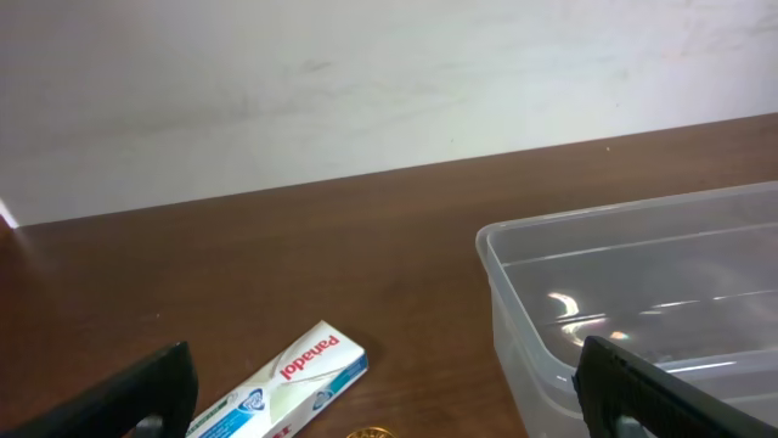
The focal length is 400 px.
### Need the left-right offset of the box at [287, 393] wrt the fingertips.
7cm to the left, approximately.

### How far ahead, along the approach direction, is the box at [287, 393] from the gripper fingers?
The box at [287, 393] is 11cm ahead.

